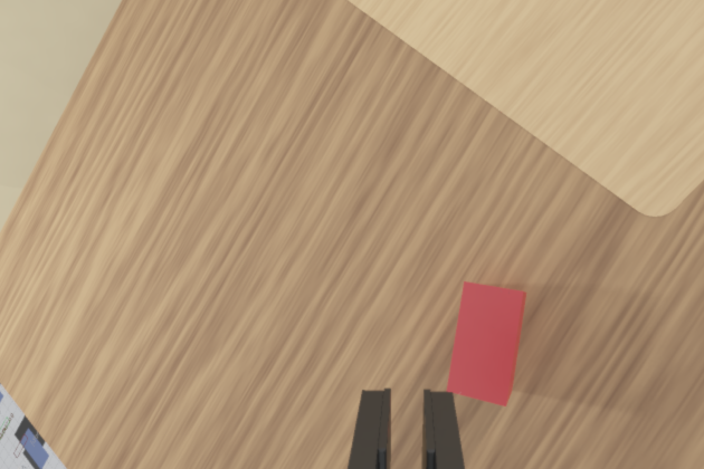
1. What about the block seen at (486, 343), within 20cm of the jaw tips? Answer in JSON.
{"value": true}
2. How much does the wrist need to advance for the fingertips to be even with pixel (411, 51) (cm)? Answer in JSON.
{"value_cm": 21.6}
3. Is pixel (117, 59) on the left or right of the gripper as seen in the photo? Answer in JSON.
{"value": "left"}
4. Tell me the distance from the camera to pixel (117, 59). Use cm. Answer in JSON.
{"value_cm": 37.5}
